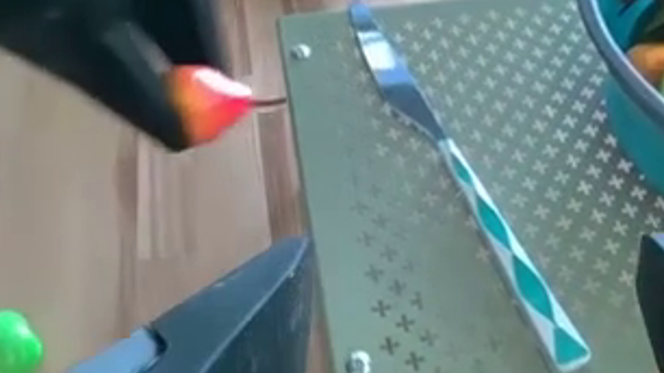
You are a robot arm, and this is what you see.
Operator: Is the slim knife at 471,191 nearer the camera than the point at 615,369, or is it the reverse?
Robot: The point at 615,369.
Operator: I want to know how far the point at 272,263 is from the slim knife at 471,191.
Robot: Approximately 22 cm.
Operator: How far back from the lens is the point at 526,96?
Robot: Approximately 35 cm.
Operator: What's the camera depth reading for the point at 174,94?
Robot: Approximately 27 cm.
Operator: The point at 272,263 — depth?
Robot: Approximately 10 cm.
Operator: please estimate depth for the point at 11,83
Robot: Approximately 58 cm.
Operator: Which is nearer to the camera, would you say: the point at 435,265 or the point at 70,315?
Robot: The point at 435,265.
